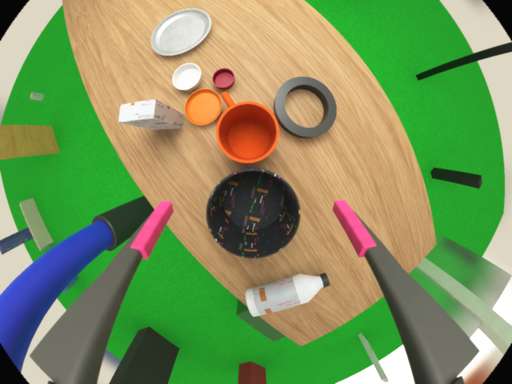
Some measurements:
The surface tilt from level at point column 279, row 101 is 1°.
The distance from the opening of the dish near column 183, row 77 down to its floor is 0.015 m.
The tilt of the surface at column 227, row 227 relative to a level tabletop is 84°.
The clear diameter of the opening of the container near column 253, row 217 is 0.119 m.
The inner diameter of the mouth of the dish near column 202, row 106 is 0.064 m.
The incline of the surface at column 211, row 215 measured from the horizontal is 88°.
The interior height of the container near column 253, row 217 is 0.086 m.
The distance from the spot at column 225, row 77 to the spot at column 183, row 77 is 0.082 m.
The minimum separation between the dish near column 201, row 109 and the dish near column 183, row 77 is 0.008 m.
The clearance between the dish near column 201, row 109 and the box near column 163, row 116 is 0.006 m.
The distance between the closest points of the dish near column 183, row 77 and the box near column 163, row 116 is 0.042 m.
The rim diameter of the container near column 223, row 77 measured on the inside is 0.036 m.
